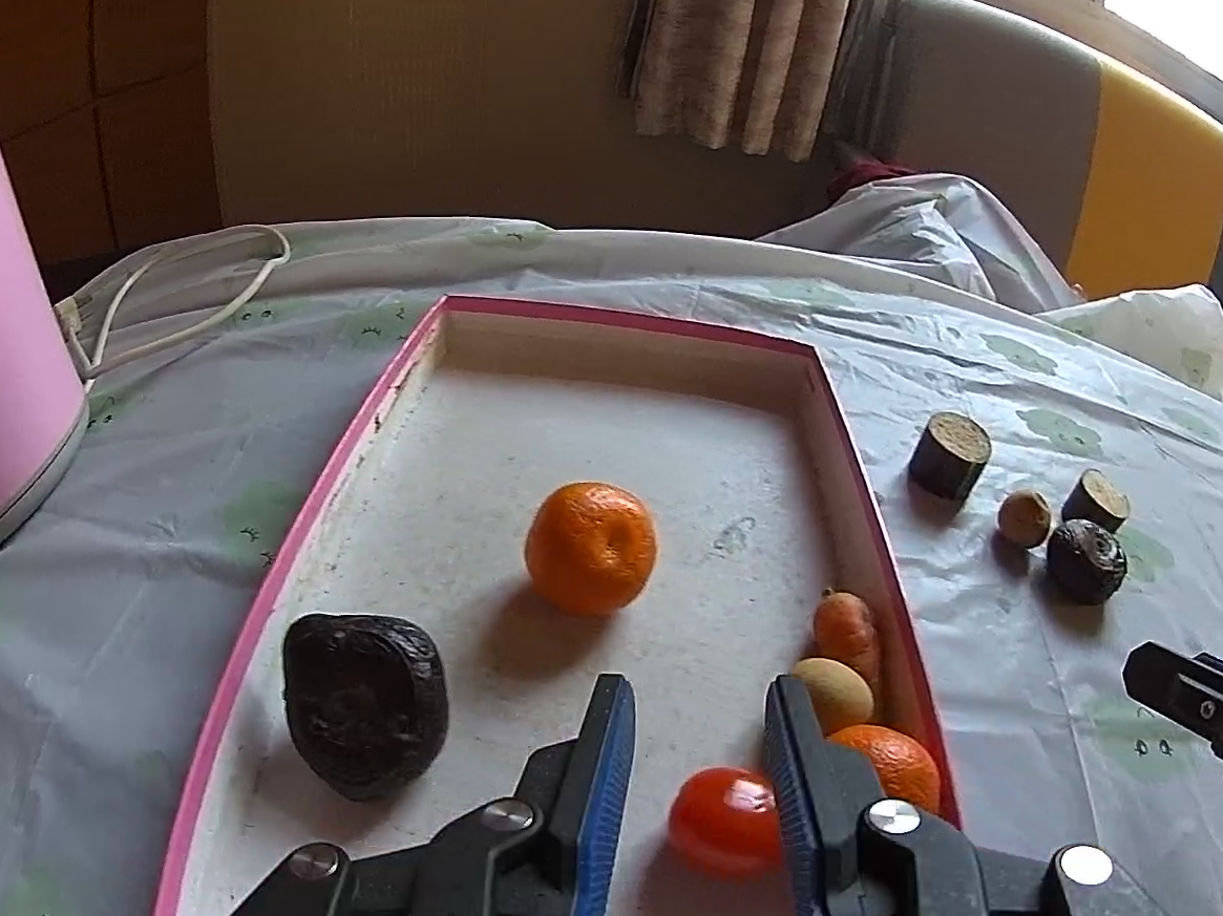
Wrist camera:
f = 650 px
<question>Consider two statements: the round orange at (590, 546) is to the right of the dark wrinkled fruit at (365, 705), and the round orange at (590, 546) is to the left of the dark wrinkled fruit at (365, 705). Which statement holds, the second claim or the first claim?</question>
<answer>the first claim</answer>
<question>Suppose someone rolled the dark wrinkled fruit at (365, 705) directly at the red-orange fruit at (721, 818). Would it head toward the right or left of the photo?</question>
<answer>right</answer>
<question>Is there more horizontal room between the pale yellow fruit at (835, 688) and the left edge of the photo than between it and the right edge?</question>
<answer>yes</answer>
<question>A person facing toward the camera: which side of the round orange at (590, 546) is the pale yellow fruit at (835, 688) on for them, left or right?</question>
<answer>left</answer>
